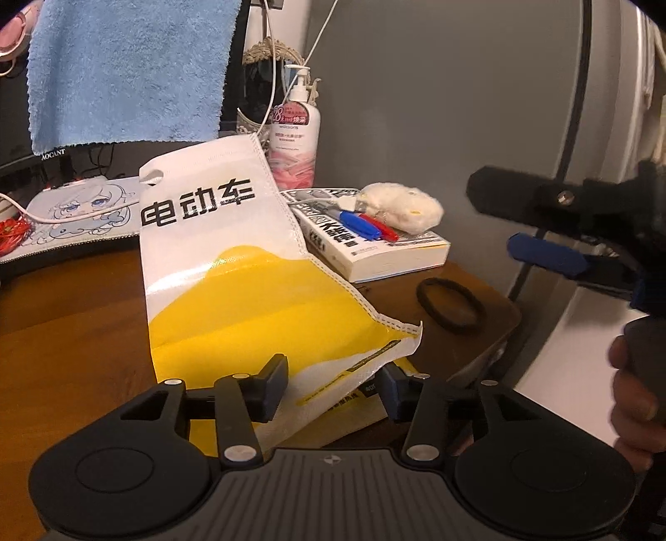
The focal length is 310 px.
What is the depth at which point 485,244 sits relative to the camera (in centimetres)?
30.2

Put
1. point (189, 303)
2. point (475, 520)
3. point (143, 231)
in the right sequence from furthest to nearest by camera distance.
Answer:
point (143, 231), point (189, 303), point (475, 520)

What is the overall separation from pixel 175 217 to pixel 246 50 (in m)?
0.464

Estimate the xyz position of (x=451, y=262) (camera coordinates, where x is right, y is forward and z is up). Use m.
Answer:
(0.134, 0.332, 0.031)

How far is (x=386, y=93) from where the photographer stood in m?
0.349

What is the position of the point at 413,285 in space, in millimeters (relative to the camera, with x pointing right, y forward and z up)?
(74, 280, 4)

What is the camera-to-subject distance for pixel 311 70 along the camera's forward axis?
45.3 cm

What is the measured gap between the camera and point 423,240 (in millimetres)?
303

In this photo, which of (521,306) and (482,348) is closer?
(482,348)

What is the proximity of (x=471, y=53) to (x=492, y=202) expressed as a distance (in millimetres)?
275

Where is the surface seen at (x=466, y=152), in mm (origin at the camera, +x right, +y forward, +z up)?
(144, 290, 149)

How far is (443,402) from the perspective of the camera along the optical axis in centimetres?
8.2

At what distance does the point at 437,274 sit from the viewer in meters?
0.304

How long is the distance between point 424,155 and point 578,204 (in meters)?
0.302

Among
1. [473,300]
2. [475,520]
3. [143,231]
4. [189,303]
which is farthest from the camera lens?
[473,300]

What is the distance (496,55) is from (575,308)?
0.872ft

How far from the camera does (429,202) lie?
30.0 centimetres

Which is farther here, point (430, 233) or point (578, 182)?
point (430, 233)

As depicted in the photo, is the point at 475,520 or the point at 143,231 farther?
the point at 143,231

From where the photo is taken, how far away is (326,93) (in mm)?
443

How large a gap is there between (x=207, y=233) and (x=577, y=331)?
1.164 ft

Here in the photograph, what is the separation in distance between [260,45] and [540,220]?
21.62 inches

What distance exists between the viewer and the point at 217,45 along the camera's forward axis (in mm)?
336
